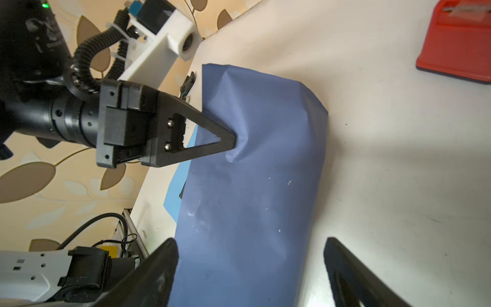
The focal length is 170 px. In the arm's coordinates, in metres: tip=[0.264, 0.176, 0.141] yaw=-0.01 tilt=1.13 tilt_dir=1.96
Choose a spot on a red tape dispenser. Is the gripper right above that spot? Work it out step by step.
Red tape dispenser: pixel (449, 46)
Spot straight below the gripper: (328, 249)
Error right in the picture ≈ 0.144 m
Error up in the picture ≈ 0.136 m
Picture right, in the arm's axes = (cos(yaw), sin(yaw)) = (cos(-0.01), sin(-0.01)) = (1.000, -0.010)
Picture up, in the arm's axes = (-sin(yaw), cos(yaw)) = (0.010, 1.000)
Move = error right × picture right + error up × picture up = 0.144 × (1.000, -0.010) + 0.136 × (0.010, 1.000) = (0.145, 0.135) m
Target = tip + move = (0.264, 0.176) + (0.145, 0.135) = (0.409, 0.311) m
Length of the move = √(0.145² + 0.135²) = 0.198 m
Lined up (within 0.02 m)? 0.198 ≥ 0.02, so no
